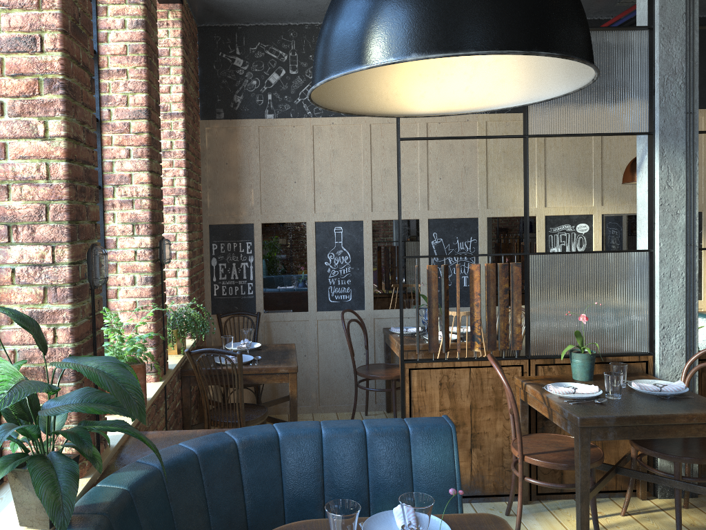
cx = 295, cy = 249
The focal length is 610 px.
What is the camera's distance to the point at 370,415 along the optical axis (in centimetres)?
514

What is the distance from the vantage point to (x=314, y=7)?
476cm

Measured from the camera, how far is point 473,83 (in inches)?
54.2

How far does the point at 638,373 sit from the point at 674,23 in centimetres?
197

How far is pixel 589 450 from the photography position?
273 centimetres

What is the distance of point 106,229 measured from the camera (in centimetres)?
313

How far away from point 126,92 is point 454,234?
313 cm

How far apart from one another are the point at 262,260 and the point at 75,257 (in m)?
3.25

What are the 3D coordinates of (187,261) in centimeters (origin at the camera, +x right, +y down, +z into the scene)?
(-78, 9, 436)

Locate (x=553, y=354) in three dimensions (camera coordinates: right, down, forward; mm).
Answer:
(1491, 604, 3498)

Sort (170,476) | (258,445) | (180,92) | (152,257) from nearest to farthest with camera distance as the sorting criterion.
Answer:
(170,476) → (258,445) → (152,257) → (180,92)

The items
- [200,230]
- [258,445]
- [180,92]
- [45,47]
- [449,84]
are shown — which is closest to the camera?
[449,84]

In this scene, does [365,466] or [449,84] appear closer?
[449,84]

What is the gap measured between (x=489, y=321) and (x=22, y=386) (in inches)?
107

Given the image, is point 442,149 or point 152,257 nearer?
point 152,257

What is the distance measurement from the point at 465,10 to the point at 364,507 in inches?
75.9

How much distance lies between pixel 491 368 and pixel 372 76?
8.30 ft

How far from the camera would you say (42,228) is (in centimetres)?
192

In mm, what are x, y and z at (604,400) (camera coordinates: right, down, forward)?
(1492, 729, 2929)

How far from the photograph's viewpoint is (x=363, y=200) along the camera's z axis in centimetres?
517

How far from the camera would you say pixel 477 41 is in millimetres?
906

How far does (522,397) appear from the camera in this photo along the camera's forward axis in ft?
11.1

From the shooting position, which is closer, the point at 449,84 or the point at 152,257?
the point at 449,84
